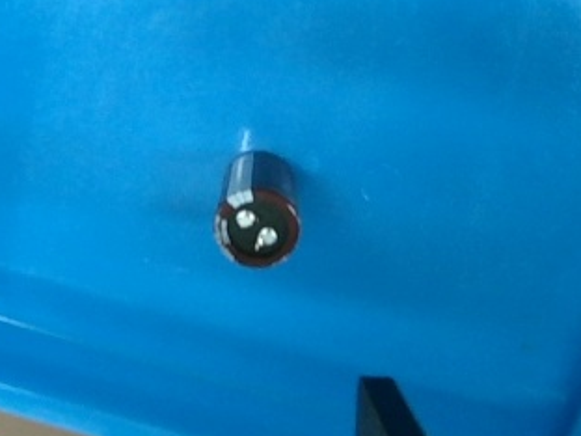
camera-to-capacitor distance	25.4 centimeters
